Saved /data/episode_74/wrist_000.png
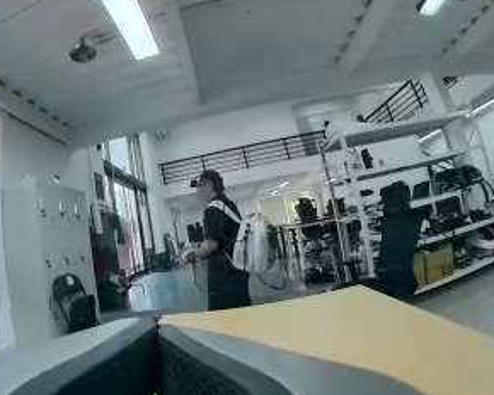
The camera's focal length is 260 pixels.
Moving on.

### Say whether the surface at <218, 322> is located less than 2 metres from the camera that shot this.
Yes

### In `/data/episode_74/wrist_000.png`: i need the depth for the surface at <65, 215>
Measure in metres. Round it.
Around 2.0 metres

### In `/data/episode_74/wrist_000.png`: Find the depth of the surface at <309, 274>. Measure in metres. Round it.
Around 3.3 metres

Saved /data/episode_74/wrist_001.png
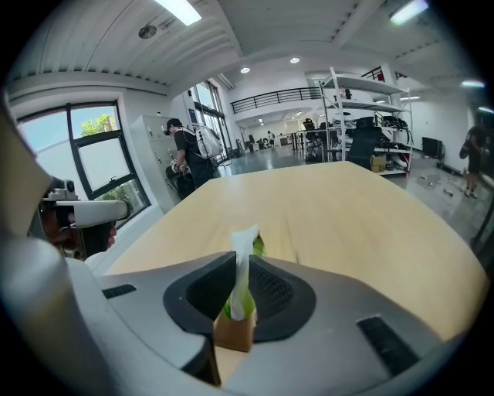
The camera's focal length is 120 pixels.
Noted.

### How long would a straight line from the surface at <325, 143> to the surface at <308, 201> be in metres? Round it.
Around 4.5 metres

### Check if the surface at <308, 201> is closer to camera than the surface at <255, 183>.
Yes

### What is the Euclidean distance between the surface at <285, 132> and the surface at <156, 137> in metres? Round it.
Around 5.3 metres

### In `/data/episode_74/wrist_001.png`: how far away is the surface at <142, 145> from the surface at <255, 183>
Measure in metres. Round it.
Around 2.0 metres

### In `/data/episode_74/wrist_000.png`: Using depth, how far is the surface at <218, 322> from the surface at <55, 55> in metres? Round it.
Around 2.4 metres

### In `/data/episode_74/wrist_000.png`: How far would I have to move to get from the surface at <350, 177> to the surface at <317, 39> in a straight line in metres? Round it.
Around 1.5 metres

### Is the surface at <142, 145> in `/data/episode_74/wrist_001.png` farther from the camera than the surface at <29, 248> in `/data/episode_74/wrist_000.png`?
No

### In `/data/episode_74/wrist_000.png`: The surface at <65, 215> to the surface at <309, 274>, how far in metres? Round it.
Around 2.9 metres

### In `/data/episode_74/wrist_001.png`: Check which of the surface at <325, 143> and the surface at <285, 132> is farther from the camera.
The surface at <285, 132>

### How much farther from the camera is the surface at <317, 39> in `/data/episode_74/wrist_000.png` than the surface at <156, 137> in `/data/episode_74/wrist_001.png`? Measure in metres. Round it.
1.2 metres

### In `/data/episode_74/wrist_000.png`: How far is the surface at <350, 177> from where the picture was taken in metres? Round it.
Around 2.7 metres

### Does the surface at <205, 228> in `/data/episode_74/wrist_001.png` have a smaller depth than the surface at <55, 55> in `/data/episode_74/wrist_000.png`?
Yes

